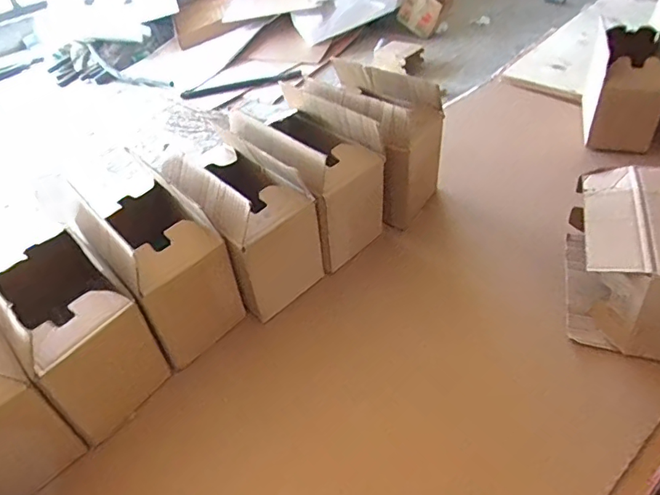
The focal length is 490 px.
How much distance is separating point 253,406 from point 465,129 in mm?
1075

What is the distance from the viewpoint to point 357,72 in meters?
0.89

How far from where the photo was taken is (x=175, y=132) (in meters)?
2.62

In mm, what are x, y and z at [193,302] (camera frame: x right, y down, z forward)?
(-186, 75, 659)

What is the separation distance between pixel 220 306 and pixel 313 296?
0.500ft

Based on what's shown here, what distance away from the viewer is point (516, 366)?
0.73 metres

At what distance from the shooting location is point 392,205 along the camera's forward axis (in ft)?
2.75

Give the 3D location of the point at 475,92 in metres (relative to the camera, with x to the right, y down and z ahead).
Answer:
(0.407, -0.435, 1.393)

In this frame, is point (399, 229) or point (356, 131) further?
point (399, 229)

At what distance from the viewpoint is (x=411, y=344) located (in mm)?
777

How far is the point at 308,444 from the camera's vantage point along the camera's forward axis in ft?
2.45

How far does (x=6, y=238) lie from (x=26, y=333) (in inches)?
66.79

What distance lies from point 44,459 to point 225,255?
31.6 cm

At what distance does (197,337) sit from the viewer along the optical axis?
0.70 metres

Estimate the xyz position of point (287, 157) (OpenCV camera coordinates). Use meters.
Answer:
(-0.061, -0.128, 0.702)

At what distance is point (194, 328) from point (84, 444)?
19.4 centimetres

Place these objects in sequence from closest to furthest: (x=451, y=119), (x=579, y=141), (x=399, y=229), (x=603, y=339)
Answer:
(x=603, y=339), (x=399, y=229), (x=579, y=141), (x=451, y=119)

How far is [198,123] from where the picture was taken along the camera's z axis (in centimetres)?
261.1

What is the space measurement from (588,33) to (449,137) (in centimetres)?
43.7

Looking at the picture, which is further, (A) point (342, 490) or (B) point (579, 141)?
(B) point (579, 141)

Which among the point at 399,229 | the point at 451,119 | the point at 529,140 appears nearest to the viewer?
the point at 399,229

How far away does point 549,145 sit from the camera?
4.192ft
